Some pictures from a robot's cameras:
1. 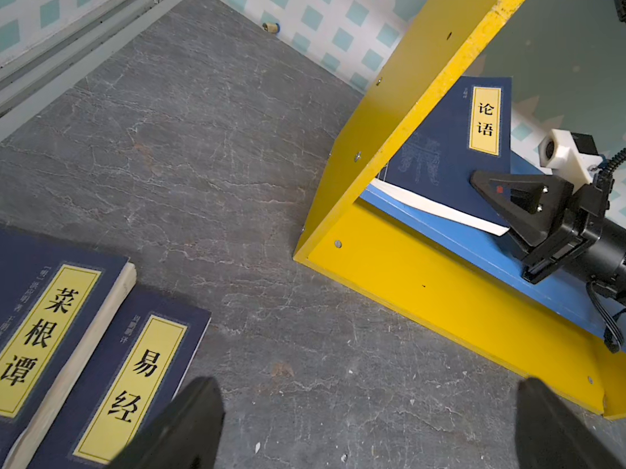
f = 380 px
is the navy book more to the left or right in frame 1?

Right

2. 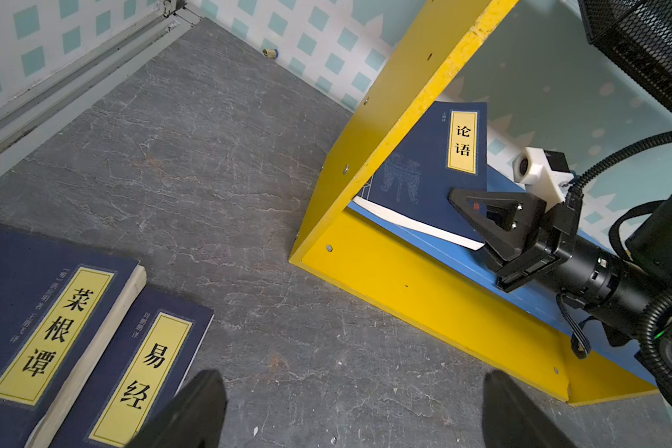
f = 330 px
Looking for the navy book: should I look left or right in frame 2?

Right

